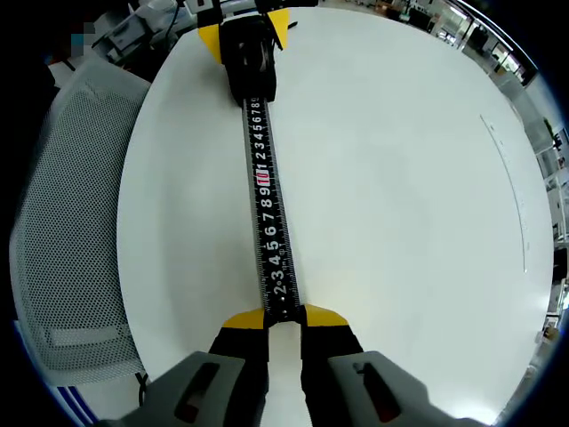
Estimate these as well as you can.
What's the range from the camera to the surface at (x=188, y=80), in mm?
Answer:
Around 182 millimetres.
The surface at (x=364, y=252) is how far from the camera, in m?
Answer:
About 0.131 metres.
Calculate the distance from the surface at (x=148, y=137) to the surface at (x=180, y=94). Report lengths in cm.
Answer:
It comes to 7.1 centimetres.
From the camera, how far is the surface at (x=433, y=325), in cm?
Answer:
Close to 11.4 centimetres.
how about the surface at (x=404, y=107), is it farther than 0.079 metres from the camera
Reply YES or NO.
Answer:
YES.
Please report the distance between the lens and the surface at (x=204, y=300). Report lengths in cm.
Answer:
The depth is 12.9 centimetres.
